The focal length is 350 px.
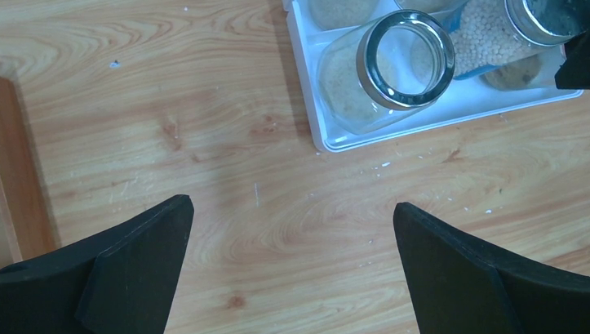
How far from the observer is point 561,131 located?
38.5 cm

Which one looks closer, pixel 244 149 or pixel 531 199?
pixel 244 149

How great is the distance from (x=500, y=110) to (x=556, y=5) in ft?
0.45

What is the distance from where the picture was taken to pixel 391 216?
358mm

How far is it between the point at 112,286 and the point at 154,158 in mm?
254

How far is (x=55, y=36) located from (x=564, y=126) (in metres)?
0.52

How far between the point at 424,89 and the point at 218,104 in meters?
0.18

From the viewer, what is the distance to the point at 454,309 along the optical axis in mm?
91

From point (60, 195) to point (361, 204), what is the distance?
27.9 cm

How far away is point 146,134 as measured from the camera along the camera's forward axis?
0.32 m

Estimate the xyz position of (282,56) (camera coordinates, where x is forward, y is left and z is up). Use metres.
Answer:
(0.339, 0.012, 0.107)

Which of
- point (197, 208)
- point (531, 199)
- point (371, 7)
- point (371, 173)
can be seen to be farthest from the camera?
point (531, 199)

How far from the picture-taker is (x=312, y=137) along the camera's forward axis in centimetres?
34.0

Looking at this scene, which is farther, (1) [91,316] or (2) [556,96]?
(2) [556,96]

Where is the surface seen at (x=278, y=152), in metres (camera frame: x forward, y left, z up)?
(0.340, 0.016, 0.014)

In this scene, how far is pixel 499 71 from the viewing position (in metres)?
0.34

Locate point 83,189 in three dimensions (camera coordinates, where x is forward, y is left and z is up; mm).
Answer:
(315, 191, -20)

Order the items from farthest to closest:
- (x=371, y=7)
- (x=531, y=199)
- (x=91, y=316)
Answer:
(x=531, y=199) → (x=371, y=7) → (x=91, y=316)

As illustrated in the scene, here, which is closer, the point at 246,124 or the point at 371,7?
the point at 371,7

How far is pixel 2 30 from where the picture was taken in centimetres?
30.2

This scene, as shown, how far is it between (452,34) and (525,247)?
0.25 metres

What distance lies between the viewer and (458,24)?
268 millimetres

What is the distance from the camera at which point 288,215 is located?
1.125ft
